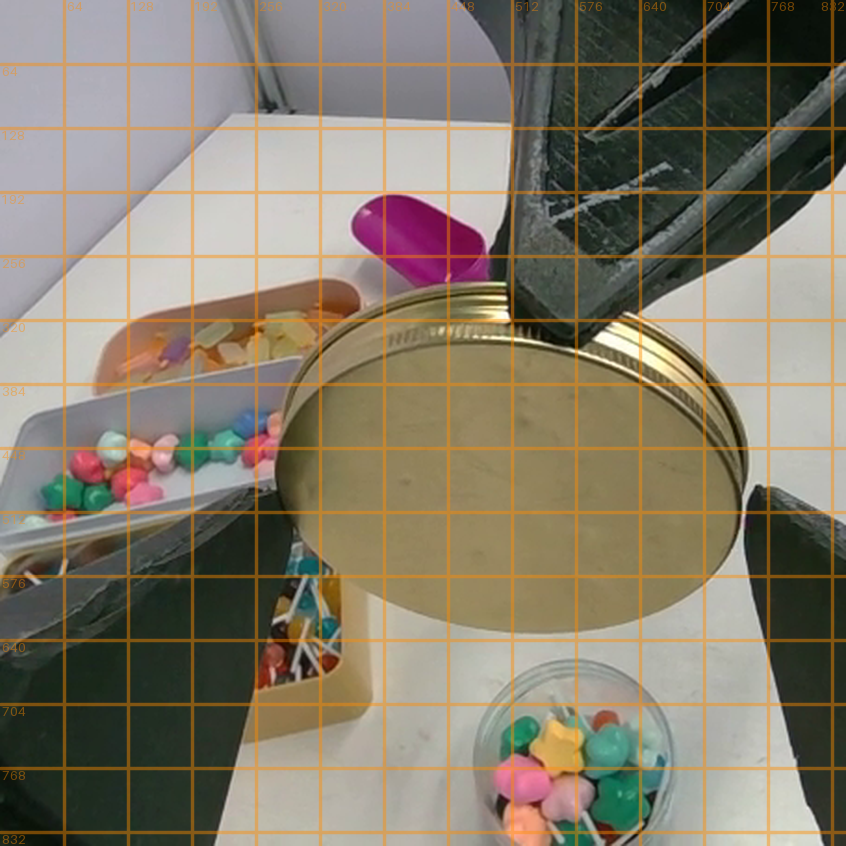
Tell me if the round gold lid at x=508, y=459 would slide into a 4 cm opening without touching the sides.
no
